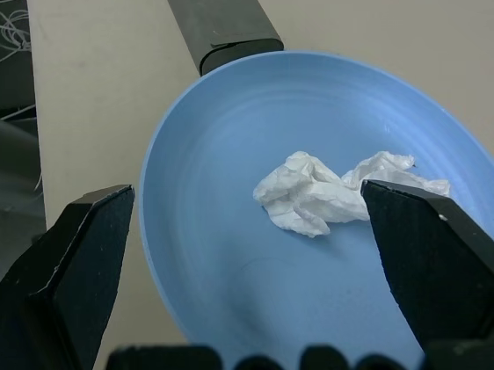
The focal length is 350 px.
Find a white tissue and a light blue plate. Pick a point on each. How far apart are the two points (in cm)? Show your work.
White tissue: pixel (303, 196), depth ≈ 16.3 cm
Light blue plate: pixel (249, 286), depth ≈ 15.4 cm
Offset across the image ≈ 4.7 cm
Depth offset = 16.3 − 15.4 = 0.9 cm
Distance = √(offset across the image² + depth offset²) = √(4.7² + 0.9²) = 4.8 cm
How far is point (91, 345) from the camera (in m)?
0.073
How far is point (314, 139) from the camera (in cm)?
20.2
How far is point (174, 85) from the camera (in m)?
0.220
